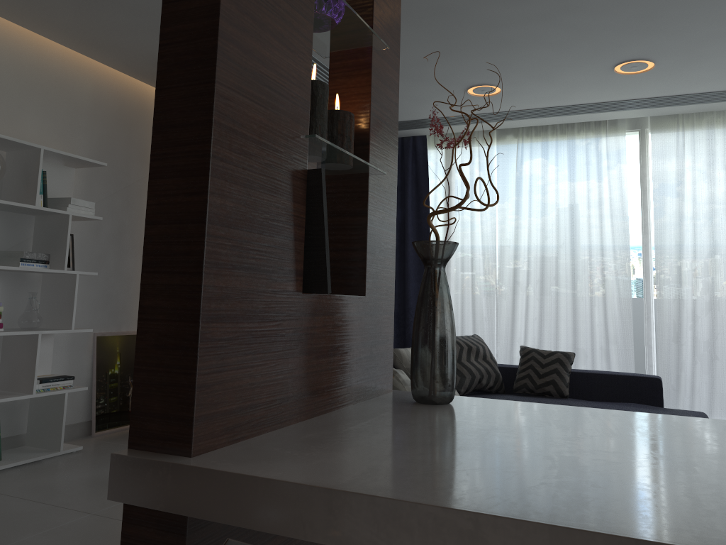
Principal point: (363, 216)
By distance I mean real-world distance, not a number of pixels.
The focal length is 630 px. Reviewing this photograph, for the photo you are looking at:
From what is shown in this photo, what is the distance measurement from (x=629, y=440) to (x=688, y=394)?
4.49 m

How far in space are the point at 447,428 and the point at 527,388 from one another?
377cm

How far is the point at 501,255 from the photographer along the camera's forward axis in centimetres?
561

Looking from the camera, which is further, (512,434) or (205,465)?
(512,434)

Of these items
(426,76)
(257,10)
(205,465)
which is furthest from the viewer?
(426,76)

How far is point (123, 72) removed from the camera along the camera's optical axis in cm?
452

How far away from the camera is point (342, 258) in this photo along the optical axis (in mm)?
1373

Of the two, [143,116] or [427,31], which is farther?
[143,116]

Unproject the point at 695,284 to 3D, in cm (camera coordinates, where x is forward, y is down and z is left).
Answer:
(491, 54, -261)

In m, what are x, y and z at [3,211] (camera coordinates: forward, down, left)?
(3.78, -0.03, 2.17)

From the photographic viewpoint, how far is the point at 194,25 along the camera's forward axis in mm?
910

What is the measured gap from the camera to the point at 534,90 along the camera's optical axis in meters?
4.64

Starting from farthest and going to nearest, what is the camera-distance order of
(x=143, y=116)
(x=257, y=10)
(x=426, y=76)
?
(x=143, y=116), (x=426, y=76), (x=257, y=10)

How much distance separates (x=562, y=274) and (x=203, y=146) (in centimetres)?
497

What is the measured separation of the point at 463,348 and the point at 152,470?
4.06 m

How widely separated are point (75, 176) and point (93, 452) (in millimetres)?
1798

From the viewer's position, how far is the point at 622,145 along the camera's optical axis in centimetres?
534

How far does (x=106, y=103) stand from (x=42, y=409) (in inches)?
83.4

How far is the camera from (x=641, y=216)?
208 inches

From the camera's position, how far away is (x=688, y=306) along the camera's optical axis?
4956 millimetres

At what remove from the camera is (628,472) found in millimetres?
802

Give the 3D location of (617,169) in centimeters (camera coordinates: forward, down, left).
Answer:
(532, -40, -216)
